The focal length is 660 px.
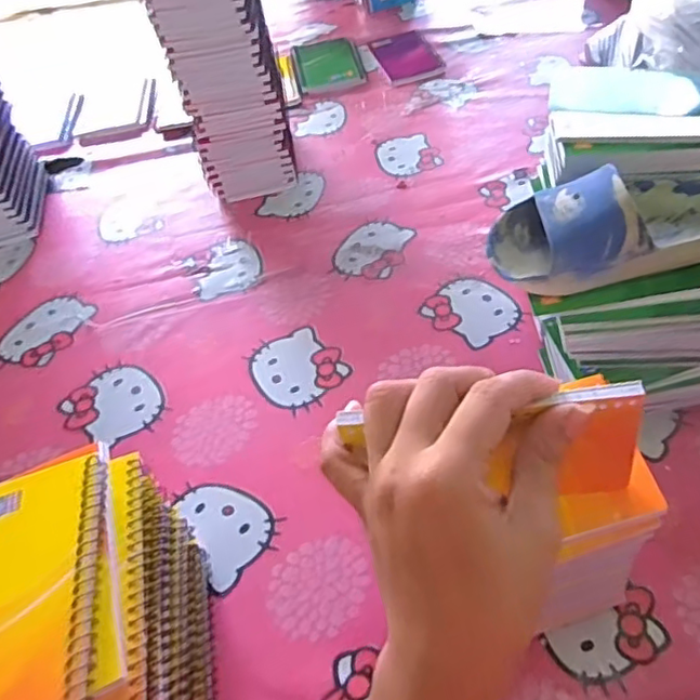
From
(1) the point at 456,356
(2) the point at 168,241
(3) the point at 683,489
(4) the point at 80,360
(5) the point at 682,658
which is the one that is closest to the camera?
(5) the point at 682,658

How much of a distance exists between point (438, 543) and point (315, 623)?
0.25 metres

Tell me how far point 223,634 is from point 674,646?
28.2cm

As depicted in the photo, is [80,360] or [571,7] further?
[571,7]

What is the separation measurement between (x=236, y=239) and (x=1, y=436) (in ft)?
0.89

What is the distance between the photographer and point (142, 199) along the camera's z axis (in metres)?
0.78

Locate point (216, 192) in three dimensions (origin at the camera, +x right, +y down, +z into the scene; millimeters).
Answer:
(-149, -183, 749)

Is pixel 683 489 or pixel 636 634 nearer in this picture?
pixel 636 634

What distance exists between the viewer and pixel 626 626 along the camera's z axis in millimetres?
427

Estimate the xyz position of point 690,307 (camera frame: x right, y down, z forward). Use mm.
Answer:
(234, -29, 427)

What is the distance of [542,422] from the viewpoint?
0.891ft

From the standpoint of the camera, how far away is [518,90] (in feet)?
2.68

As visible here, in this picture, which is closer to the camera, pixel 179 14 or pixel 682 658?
pixel 682 658

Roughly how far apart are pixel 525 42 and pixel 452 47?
108 millimetres

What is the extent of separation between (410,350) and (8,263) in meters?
0.46

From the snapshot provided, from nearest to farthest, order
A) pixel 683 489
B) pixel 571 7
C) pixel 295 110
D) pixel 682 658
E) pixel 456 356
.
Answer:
pixel 682 658 < pixel 683 489 < pixel 456 356 < pixel 295 110 < pixel 571 7

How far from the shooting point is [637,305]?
43.3 centimetres

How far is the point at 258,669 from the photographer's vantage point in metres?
0.46

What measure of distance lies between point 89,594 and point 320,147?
571 mm

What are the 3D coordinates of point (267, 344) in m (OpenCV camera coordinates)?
(-0.071, -0.010, 0.618)

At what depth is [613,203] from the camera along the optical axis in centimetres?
40.2

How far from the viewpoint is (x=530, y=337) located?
1.869ft

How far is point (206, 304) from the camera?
26.14 inches
